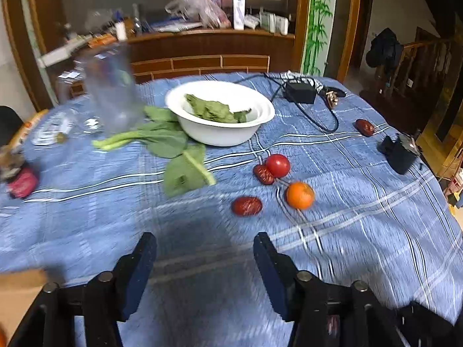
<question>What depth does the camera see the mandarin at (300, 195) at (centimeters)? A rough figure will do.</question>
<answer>20 centimeters</answer>
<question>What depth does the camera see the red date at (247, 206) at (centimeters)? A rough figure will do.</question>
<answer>20 centimeters</answer>
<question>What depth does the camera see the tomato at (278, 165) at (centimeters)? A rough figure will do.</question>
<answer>23 centimeters</answer>
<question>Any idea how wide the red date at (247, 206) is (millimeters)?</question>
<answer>21 millimeters</answer>
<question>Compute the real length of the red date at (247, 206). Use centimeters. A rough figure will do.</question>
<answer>3 centimeters</answer>
